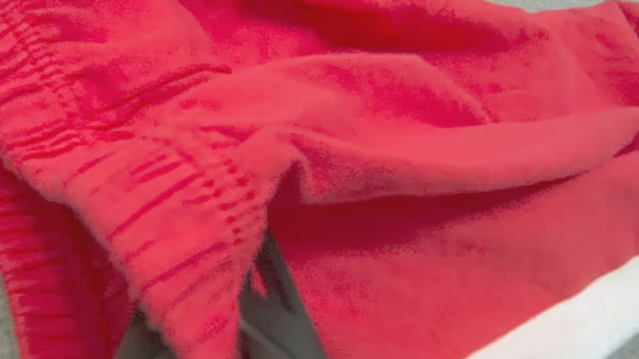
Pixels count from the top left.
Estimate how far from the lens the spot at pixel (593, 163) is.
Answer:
approx. 0.196 meters
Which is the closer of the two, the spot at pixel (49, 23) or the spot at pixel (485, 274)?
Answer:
the spot at pixel (49, 23)
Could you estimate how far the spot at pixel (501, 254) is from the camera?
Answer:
approx. 0.172 meters
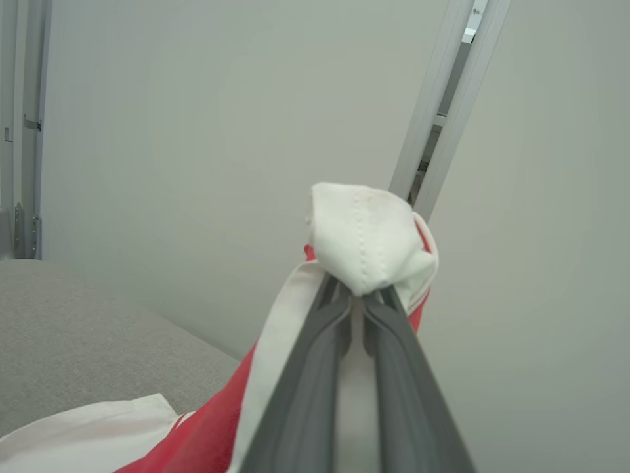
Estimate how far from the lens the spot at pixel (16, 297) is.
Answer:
approx. 0.458 meters
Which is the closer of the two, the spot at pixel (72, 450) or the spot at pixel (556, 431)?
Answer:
the spot at pixel (72, 450)
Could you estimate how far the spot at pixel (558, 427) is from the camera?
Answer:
approx. 0.471 meters
